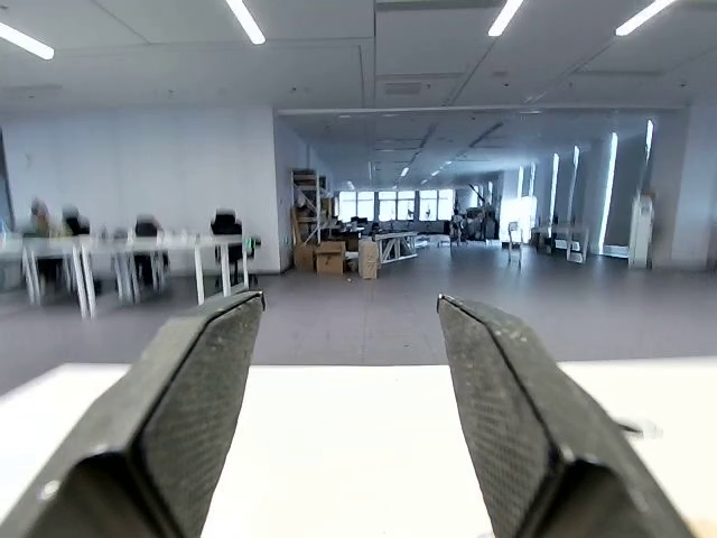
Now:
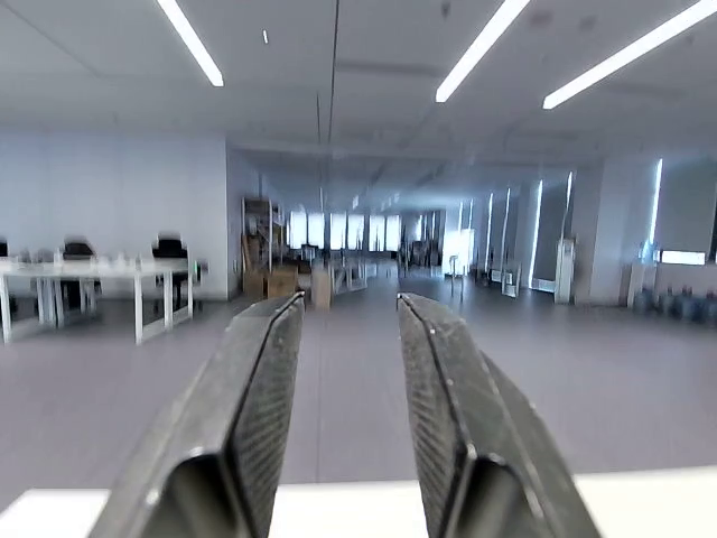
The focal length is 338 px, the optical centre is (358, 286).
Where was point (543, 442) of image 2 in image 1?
on the gripper
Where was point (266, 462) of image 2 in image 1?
on the gripper
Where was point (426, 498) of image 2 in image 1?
on the gripper
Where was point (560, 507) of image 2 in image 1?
on the gripper
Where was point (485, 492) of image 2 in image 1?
on the gripper
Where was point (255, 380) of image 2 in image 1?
on the gripper
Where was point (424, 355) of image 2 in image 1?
on the gripper
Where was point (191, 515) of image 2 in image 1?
on the gripper
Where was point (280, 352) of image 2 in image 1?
on the gripper
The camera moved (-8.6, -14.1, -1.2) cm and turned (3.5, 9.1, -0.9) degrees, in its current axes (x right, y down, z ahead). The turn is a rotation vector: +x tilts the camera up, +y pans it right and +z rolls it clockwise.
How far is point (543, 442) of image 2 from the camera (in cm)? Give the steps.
In image 1: it moves with the camera, so can't triangulate
Depth ≈ 5.5 cm
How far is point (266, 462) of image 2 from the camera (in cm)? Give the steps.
In image 1: it moves with the camera, so can't triangulate
Depth ≈ 6.4 cm
